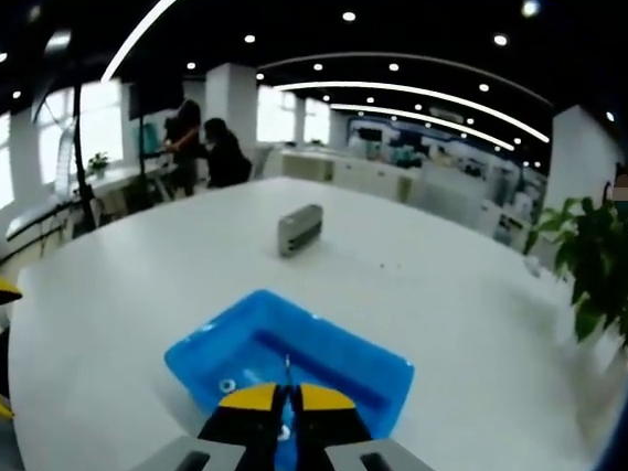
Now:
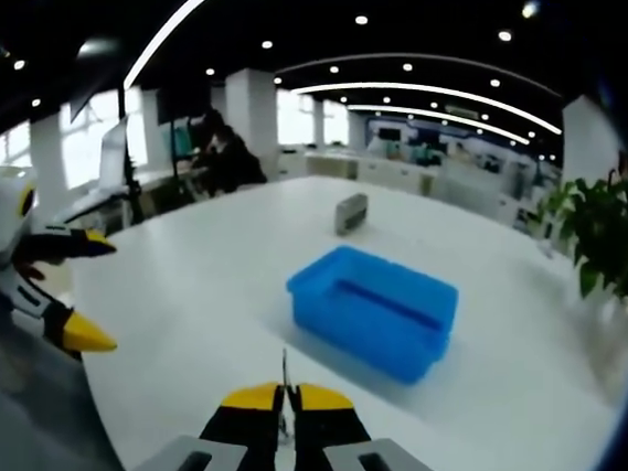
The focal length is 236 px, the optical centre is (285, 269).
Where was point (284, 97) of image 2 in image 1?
[265, 94]
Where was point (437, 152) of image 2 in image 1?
[419, 154]
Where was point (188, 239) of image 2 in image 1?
[119, 259]
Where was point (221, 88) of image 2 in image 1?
[201, 83]
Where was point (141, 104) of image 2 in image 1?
[120, 96]
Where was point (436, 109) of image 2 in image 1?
[420, 111]
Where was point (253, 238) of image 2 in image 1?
[183, 260]
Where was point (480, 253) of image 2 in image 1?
[459, 278]
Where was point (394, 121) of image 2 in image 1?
[376, 122]
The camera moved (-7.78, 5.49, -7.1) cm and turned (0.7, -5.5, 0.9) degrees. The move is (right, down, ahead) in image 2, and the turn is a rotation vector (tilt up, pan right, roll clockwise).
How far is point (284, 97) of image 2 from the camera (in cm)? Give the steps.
In image 1: (265, 94)
Lens distortion: too large to triangulate
Depth ≈ 412.2 cm
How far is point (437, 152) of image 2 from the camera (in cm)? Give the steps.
In image 1: (419, 154)
Lens distortion: too large to triangulate
Depth ≈ 356.8 cm
